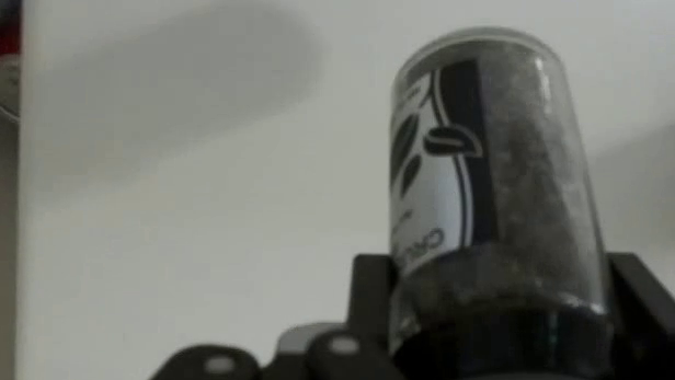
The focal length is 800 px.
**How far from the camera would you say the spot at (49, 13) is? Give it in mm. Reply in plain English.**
The spot at (49, 13) sits 235 mm from the camera.

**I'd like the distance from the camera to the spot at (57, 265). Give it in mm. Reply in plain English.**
The distance from the camera to the spot at (57, 265) comes out to 312 mm.

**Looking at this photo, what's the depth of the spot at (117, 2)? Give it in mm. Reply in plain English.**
The spot at (117, 2) is at a depth of 233 mm.

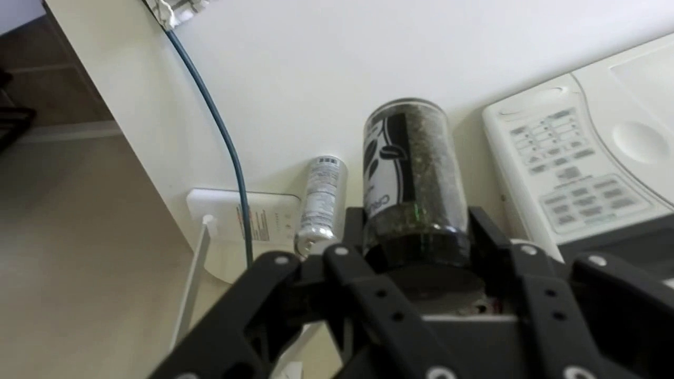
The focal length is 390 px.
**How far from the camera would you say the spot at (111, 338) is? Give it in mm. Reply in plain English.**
The spot at (111, 338) sits 763 mm from the camera.

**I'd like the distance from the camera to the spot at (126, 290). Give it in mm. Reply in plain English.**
The distance from the camera to the spot at (126, 290) comes out to 839 mm.

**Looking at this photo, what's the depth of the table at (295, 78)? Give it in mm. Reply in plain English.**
The table at (295, 78) is at a depth of 485 mm.

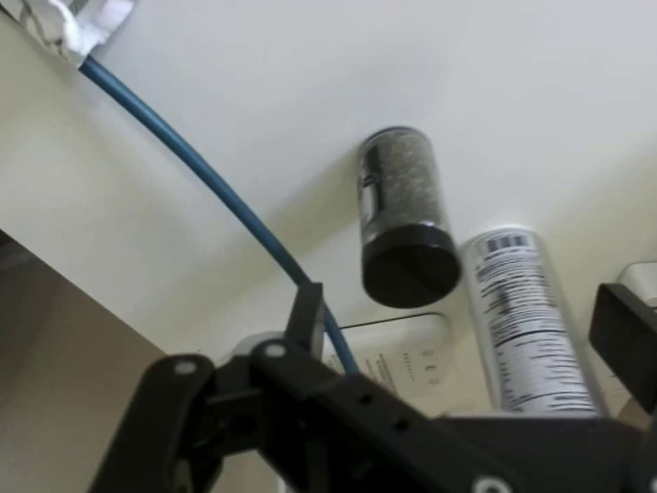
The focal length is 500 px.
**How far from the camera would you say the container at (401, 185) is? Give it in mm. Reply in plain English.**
The container at (401, 185) sits 233 mm from the camera.

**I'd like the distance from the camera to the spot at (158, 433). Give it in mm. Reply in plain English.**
The distance from the camera to the spot at (158, 433) comes out to 90 mm.

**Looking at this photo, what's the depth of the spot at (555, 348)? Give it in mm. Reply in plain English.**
The spot at (555, 348) is at a depth of 257 mm.

